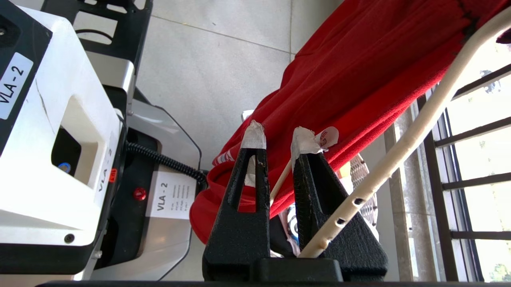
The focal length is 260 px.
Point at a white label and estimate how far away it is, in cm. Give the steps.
Position in the image: (173, 191)
Opposite edges: (168, 218), (175, 173)
Size in pixels = √((175 - 168)² + (218 - 173)²) = 46 px
Physical size ≈ 10.2 cm
Depth = focal length × physical size / size in pixels = 260 × 10.2 / 46 = 57.7 cm
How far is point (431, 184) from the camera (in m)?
0.760
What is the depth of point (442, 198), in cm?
72.5
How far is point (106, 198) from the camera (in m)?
0.381
